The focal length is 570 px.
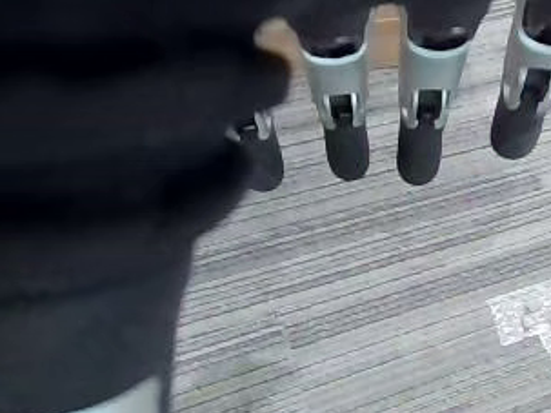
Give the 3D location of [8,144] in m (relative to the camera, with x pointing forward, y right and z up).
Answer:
(0.053, -0.023, 0.005)

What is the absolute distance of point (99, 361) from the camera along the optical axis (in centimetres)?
6.7

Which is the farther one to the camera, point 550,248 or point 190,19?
point 550,248

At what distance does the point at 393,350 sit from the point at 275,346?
11.3cm

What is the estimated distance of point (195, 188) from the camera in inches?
2.47

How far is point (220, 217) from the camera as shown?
0.220 feet

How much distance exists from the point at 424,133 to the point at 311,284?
39.0 centimetres

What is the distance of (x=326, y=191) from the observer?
0.587m

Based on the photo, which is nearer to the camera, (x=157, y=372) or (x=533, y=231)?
(x=157, y=372)

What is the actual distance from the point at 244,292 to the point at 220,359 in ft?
0.219

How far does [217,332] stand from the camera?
1.770 ft

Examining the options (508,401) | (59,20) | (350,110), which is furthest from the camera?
(508,401)

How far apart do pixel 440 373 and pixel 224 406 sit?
0.205 m

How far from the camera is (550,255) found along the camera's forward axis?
56.0 cm

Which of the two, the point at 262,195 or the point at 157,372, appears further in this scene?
the point at 262,195

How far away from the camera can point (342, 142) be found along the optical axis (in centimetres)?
18.0

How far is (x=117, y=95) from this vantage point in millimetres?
54

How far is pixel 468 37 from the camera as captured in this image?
110 mm

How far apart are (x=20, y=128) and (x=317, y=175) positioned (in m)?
0.546

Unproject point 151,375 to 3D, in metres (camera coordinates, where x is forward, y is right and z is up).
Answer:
(0.073, -0.016, -0.021)

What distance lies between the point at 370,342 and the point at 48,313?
1.639 feet

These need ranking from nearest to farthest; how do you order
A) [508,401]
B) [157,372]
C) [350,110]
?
[157,372], [350,110], [508,401]

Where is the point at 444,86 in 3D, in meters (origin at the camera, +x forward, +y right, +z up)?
(0.150, 0.044, 0.031)
